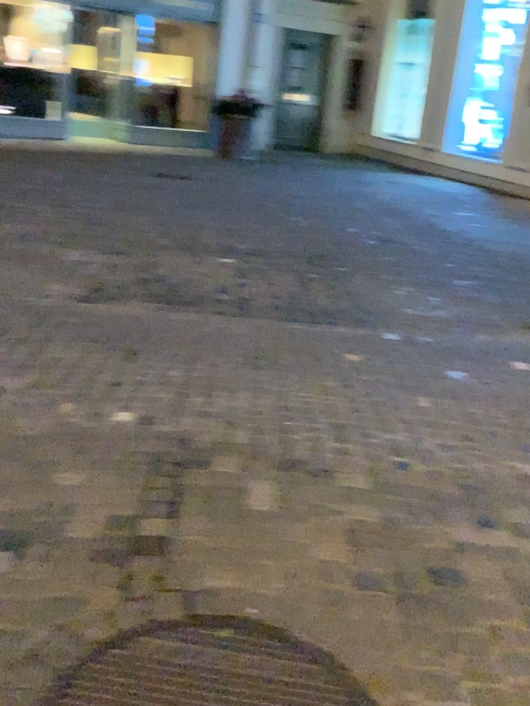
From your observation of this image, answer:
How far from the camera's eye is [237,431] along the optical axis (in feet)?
10.5

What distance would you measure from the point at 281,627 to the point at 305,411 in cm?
136

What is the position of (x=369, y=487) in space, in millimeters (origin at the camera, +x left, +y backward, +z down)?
(-349, -2871, 450)

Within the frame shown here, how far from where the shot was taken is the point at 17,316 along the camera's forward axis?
14.2 feet

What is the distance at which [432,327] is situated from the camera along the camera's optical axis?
4.82 meters

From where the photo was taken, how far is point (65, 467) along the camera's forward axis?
9.28ft

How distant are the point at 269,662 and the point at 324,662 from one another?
0.43 feet

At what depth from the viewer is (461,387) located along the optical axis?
3868 mm

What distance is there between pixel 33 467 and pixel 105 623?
2.66 feet

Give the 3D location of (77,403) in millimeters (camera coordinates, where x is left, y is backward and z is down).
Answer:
(723, -3334, 195)

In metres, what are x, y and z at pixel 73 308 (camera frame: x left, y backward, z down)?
(1.02, -4.58, -0.24)

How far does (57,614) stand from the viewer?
2.15 meters

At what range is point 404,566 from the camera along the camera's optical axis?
2.45 m

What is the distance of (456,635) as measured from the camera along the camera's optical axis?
2.18 m

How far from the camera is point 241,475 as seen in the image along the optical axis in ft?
9.47
